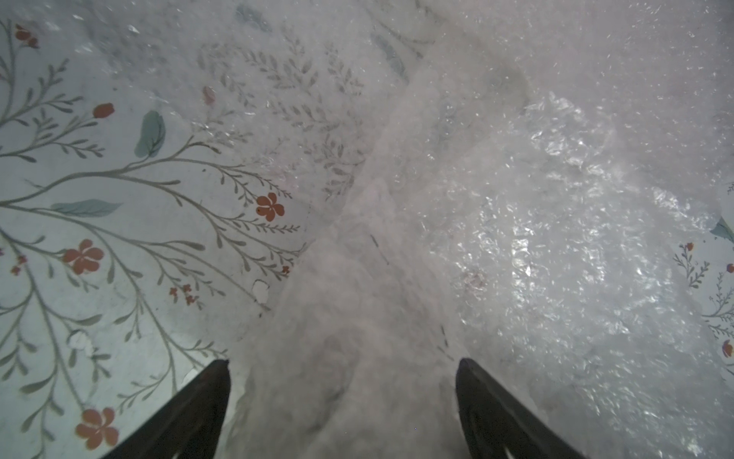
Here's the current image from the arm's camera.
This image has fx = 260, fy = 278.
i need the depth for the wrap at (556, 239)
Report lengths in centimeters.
About 15.6 centimeters.
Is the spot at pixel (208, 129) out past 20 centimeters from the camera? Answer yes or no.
No.
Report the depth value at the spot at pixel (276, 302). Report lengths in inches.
About 5.3 inches.
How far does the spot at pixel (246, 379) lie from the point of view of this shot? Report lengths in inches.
About 5.1 inches.
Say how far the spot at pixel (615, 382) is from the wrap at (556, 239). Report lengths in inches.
About 3.5 inches.
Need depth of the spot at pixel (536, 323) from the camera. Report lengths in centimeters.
About 15.1 centimeters.
